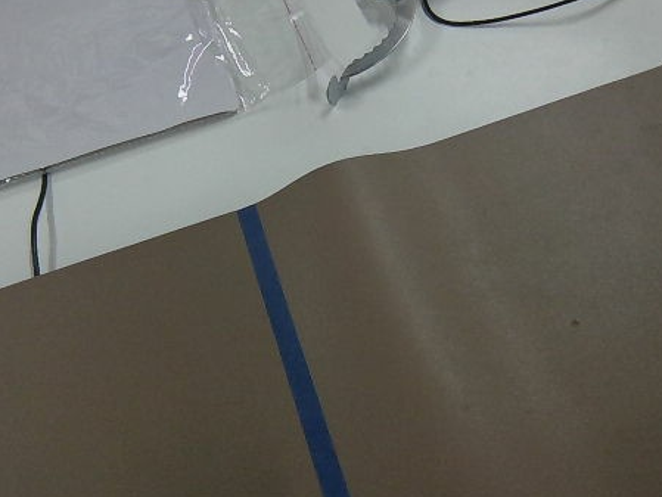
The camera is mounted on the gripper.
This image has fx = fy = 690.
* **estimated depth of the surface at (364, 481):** 27cm
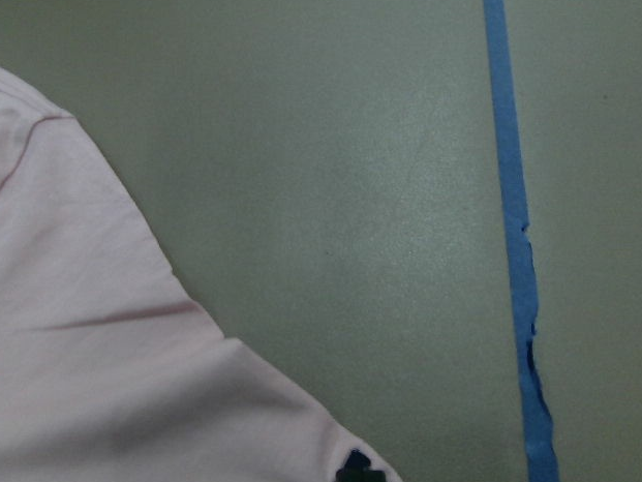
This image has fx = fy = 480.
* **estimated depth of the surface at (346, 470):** 16cm
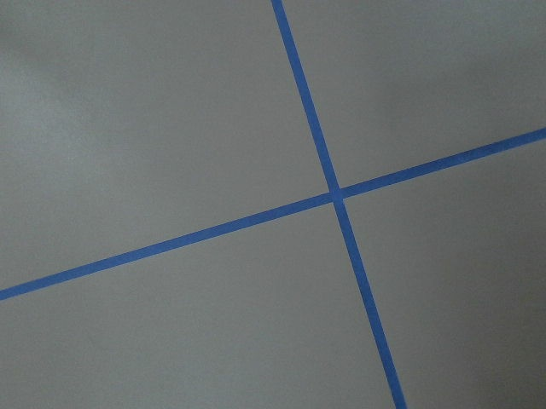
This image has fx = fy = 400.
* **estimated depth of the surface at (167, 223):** 39cm
